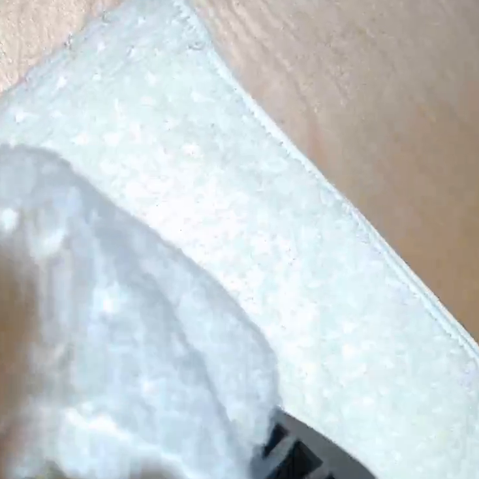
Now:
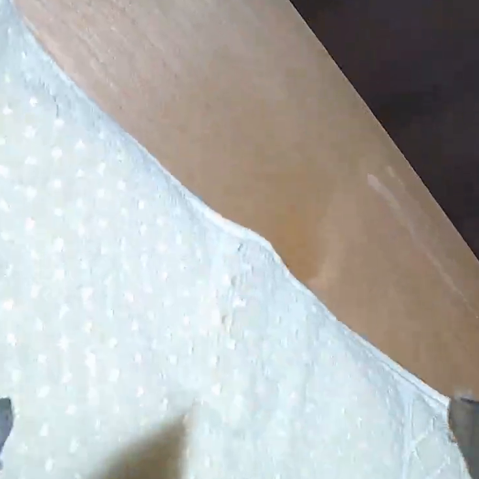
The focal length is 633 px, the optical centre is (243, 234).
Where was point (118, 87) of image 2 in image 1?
[363, 125]
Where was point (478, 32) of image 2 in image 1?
out of view
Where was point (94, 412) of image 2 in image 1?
hidden
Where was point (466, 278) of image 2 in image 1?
out of view
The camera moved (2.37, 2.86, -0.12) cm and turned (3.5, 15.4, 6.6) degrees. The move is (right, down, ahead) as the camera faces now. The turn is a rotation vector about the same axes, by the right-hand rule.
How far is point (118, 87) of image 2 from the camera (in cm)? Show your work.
In image 1: (363, 125)
Lens distortion: small
Corrected for the turn = (363, 125) rotated by (-3.5, -15.4, -6.6) degrees = (181, 163)
Shift in y = 163 − 87 = 76 px
Pixels from centre = 163 − 234 = -71 px
Depth = (focal length × move down − pixels from centre × move ahead) / shift = (633 × 2.86 − (-71) × (-0.12)) / 76 = (1810.38 − 8.52) / 76 = 1801.86 / 76 = 23.7 cm
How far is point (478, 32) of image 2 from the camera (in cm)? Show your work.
In image 1: out of view, so can't triangulate
Depth ≈ 87.1 cm
